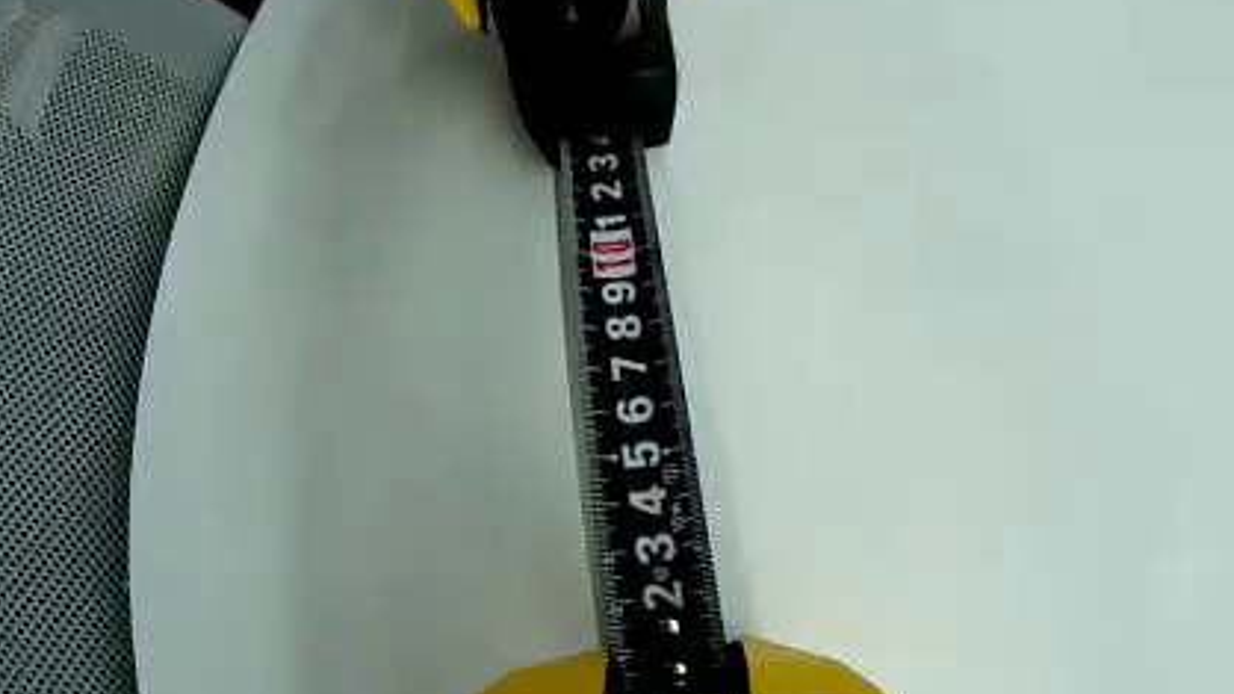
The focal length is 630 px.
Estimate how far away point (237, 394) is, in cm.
15.7
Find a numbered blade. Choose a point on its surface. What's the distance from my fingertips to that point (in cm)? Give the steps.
Where the fingertips would meet: at (699, 645), depth: about 12.5 cm
Numbered blade: at (656, 595), depth: about 11.8 cm
Ahead = object depth - fingertip depth = 11.8 - 12.5 = -0.7 cm
Right of the fingertips: about -0.9 cm
Down from the fingertips: about -1.5 cm
Straight-line distance = sqrt(ahead^2 + right^2 + down^2) = sqrt((-0.7)^2 + (-0.9)^2 + (-1.5)^2) = 1.9 cm
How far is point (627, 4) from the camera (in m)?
0.13
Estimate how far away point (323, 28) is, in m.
0.22
